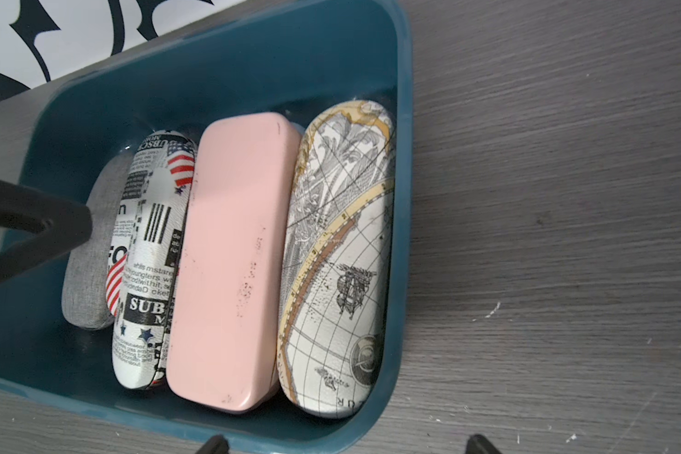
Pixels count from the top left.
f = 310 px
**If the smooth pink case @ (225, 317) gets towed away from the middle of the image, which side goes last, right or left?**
right

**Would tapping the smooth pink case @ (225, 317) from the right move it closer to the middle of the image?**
no

